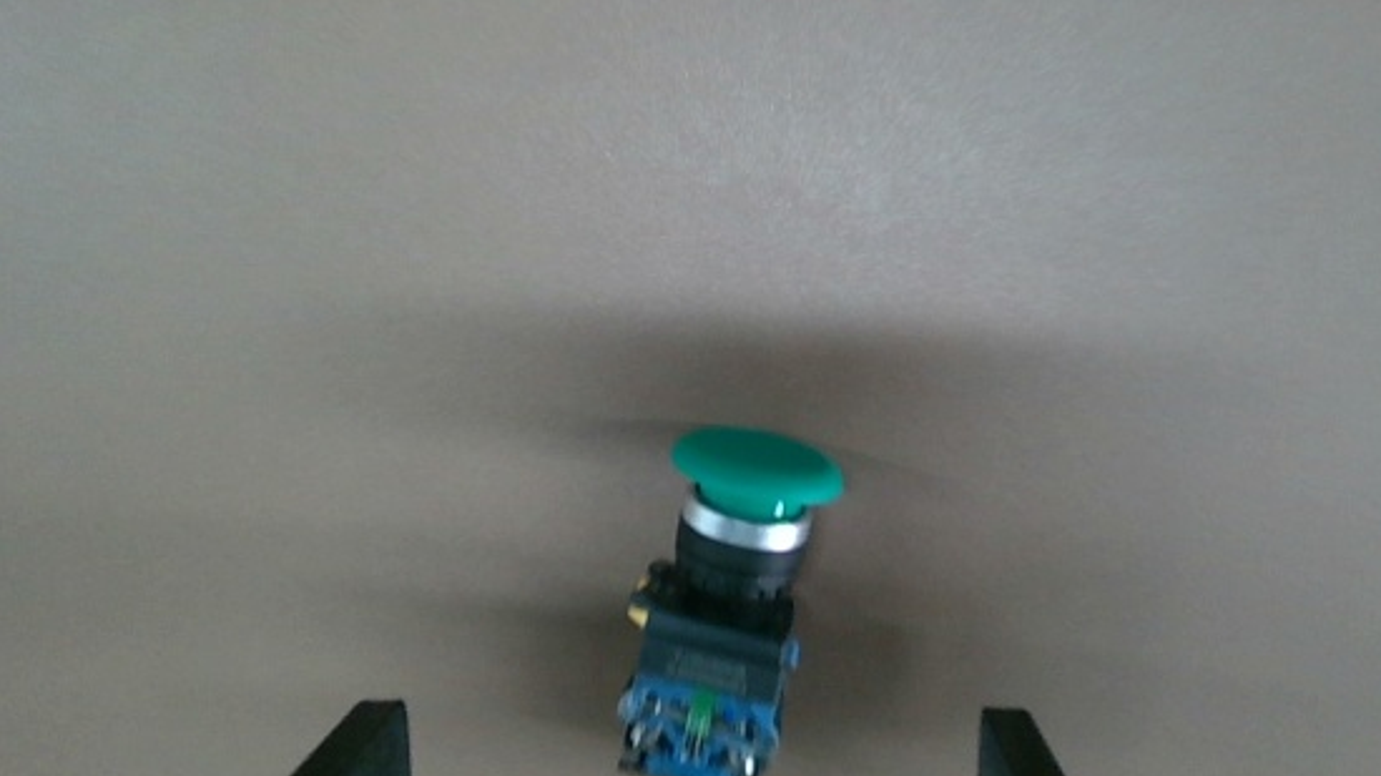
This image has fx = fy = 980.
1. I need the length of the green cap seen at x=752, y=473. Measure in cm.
~3.7 cm.
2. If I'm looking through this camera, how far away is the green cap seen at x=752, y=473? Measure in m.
~0.208 m.
